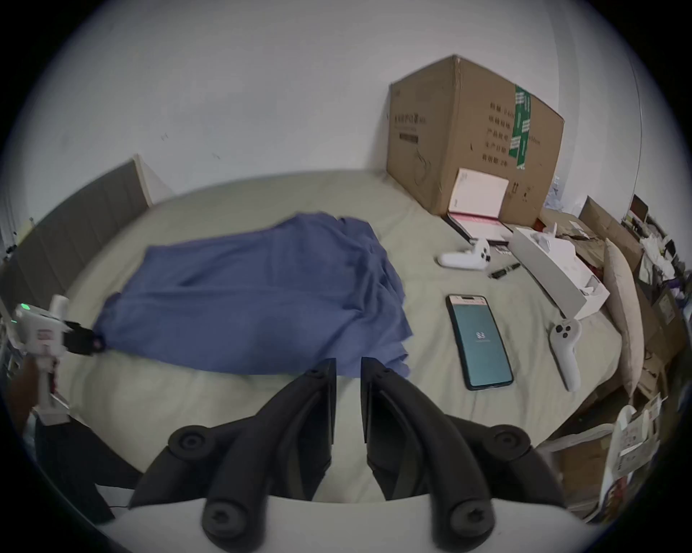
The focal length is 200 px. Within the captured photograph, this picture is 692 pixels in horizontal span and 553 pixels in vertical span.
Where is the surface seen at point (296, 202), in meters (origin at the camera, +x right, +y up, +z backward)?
(-0.158, 0.234, -0.609)

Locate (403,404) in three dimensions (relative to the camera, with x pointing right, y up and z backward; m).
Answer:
(0.022, -0.048, -0.065)

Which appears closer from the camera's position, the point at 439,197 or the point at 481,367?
the point at 481,367

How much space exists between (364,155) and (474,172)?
663 mm

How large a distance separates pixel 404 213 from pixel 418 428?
1.880ft

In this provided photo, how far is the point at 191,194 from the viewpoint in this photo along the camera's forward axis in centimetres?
83.9

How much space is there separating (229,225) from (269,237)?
0.220m

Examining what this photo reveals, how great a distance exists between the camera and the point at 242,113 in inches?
28.63

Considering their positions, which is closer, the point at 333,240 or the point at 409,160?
the point at 333,240

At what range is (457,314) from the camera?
0.286 meters

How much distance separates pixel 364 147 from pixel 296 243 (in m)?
0.864

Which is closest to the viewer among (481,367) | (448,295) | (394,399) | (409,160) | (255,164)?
(394,399)

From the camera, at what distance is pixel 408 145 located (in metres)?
0.675

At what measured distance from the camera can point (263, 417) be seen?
0.188 ft

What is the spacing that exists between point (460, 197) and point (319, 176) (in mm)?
616

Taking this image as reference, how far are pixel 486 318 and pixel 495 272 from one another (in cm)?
14.9

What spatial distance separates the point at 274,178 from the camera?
89.1 centimetres

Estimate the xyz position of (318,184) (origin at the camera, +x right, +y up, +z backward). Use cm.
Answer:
(-11.2, 36.9, -76.3)

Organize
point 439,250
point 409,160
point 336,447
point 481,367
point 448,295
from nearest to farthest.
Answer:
point 336,447 < point 481,367 < point 448,295 < point 439,250 < point 409,160

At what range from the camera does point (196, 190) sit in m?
0.894

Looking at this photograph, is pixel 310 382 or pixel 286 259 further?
pixel 286 259

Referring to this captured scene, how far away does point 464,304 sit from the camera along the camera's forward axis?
0.987 ft

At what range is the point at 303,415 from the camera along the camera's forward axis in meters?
0.063
